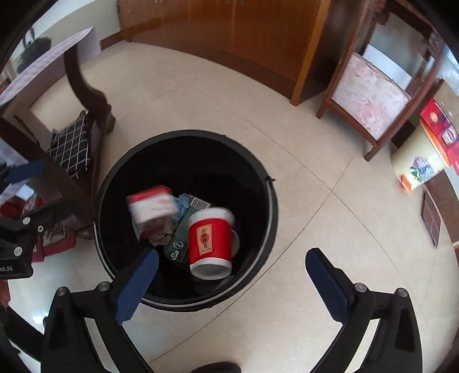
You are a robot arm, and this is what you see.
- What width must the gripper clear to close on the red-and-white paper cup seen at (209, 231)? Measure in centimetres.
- Probably around 6.3 centimetres.
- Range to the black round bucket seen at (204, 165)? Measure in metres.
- That's 0.302 metres.
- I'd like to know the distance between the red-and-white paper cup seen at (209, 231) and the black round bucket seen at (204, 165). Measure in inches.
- roughly 4.6 inches
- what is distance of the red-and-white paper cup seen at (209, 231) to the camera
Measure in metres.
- Roughly 0.250 metres.
